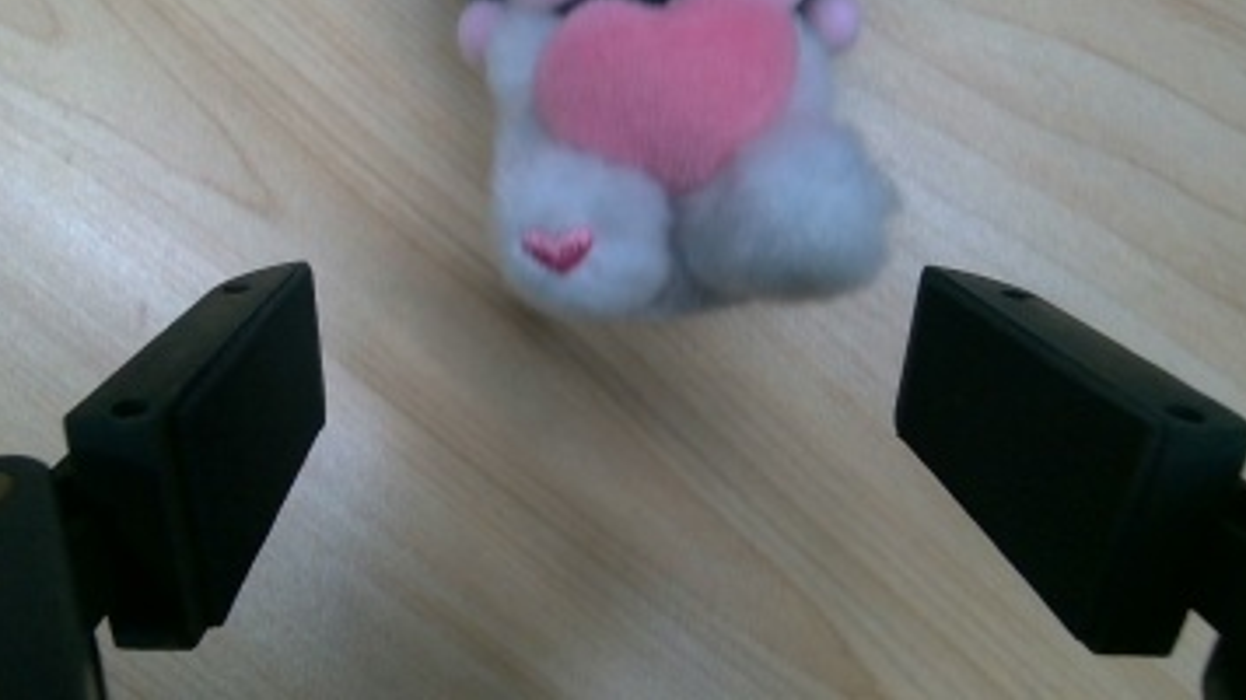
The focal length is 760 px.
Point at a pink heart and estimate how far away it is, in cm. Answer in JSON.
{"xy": [666, 78], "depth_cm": 8.8}
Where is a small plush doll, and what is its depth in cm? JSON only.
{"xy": [694, 197], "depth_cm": 9.2}
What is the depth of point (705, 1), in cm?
9.1
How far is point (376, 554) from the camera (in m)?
0.14
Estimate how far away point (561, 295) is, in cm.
9.4
